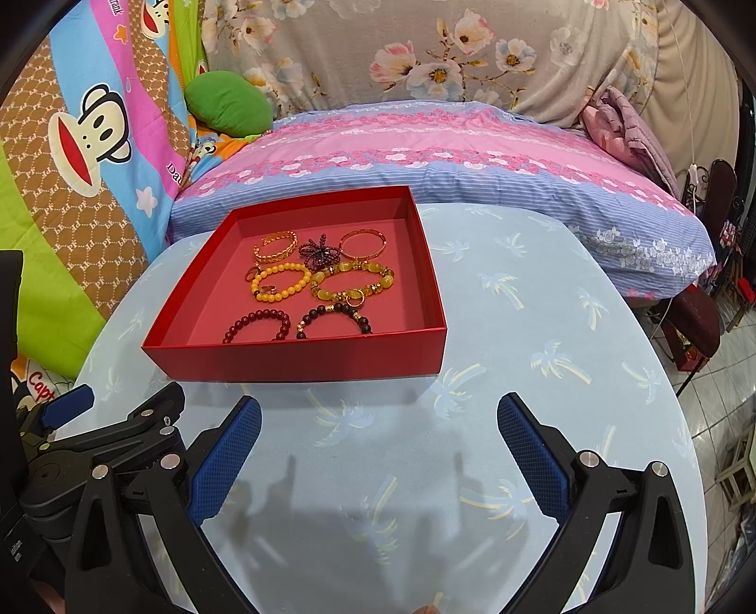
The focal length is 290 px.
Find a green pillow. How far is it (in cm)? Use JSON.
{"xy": [226, 106], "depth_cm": 63.7}
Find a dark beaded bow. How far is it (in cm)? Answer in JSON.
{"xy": [321, 253], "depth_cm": 31.7}
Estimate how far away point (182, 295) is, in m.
0.246
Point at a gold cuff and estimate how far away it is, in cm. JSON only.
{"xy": [274, 247], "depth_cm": 35.1}
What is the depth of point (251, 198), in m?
0.435
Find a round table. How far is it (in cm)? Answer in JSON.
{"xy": [543, 330], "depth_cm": 22.6}
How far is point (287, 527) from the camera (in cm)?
14.1
